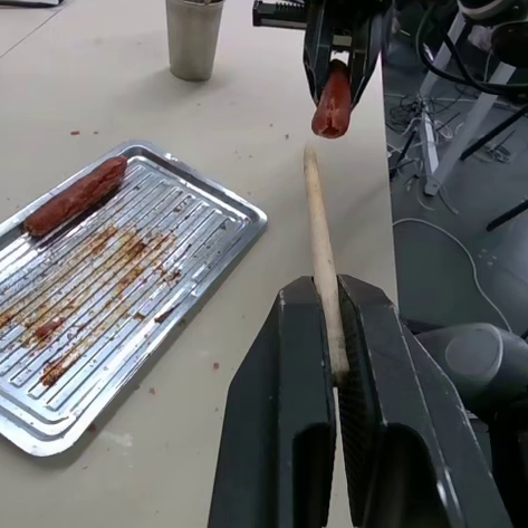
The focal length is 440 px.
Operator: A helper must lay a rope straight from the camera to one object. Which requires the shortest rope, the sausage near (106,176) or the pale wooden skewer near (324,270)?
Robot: The pale wooden skewer
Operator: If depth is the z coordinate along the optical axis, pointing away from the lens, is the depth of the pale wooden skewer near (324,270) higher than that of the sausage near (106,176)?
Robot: No
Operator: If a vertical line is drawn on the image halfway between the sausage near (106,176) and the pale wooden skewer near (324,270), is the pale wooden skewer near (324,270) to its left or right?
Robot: Right
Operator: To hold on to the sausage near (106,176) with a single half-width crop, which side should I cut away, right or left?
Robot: Right
